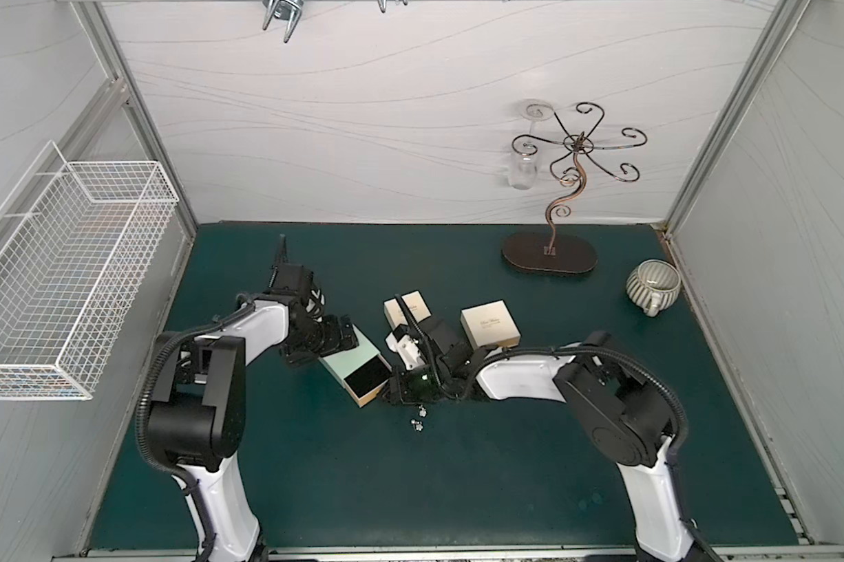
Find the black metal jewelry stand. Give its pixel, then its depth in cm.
(572, 254), 117.3 cm
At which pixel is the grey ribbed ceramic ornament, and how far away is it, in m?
(655, 283), 1.109 m
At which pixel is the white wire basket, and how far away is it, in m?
(92, 236), 0.772 m
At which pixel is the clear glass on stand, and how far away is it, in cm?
(523, 159), 105.4 cm
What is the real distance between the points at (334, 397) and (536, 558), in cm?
43.6
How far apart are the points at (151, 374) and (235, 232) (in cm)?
82.9
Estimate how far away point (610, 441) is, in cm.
54.3
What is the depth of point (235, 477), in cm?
59.7
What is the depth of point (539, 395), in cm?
63.5
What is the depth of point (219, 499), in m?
0.567
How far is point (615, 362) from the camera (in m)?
0.576
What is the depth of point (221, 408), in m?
0.513
